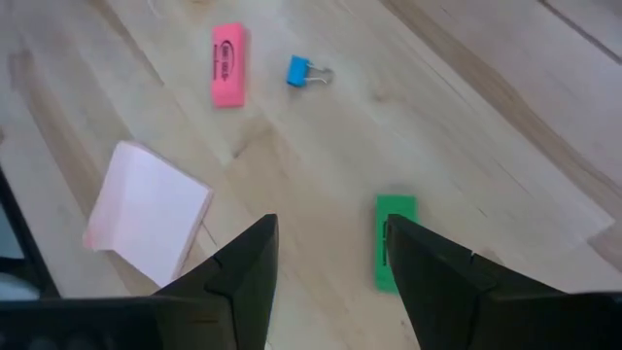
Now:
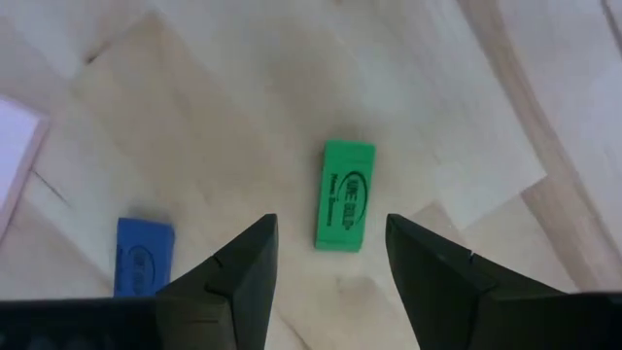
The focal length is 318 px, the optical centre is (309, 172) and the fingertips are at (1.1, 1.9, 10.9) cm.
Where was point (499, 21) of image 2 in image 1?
[512, 93]
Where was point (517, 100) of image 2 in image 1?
[550, 151]
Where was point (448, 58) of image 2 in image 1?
[471, 126]
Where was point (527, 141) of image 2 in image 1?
[575, 187]
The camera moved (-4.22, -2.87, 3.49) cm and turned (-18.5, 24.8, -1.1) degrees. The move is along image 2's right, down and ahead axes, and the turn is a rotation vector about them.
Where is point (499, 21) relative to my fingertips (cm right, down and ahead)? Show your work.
In image 1: (512, 93)
Lens distortion: small
With the camera's turn undone = (512, 93) rotated by (18.5, -24.8, 1.1) degrees = (367, -4)
Shift in x = 367 − 499 = -132 px
Pixels from centre = 367 − 309 = 58 px
Depth = (focal length × move right − pixels from centre × move ahead) / shift = (318 × (-4.22) − 58 × 3.49) / (-132) = (-1341.96 − 202.42) / (-132) = -1544.38 / (-132) = 11.7 cm
Right of the camera = (x − centre x) × depth / focal length = (499 − 309) × 11.7 / 318 = 7.0 cm
Down from the camera = (y − centre y) × depth / focal length = (21 − 172) × 11.7 / 318 = -5.6 cm
Offset = (right, down, depth) − fingertips = (7.0, -5.6, 11.7) − (1.1, 1.9, 10.9) = (5.9, -7.5, 0.8) cm
If I closed now, would that point be between the fingertips? no
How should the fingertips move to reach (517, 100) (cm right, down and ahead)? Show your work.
In image 1: (550, 151)
Lens distortion: small
With the camera's turn undone = (550, 151) rotated by (18.5, -24.8, 1.1) degrees = (388, 58)
Shift in x = 388 − 517 = -129 px
Pixels from centre = 388 − 309 = 79 px
Depth = (focal length × move right − pixels from centre × move ahead) / shift = (318 × (-4.22) − 79 × 3.49) / (-129) = (-1341.96 − 275.71) / (-129) = -1617.67 / (-129) = 12.5 cm
Right of the camera ≈ 8.3 cm
Down from the camera ≈ -2.9 cm
Offset = (right, down, depth) − fingertips = (8.3, -2.9, 12.5) − (1.1, 1.9, 10.9) = (7.2, -4.8, 1.6) cm
If I closed now, would that point be between the fingertips? no
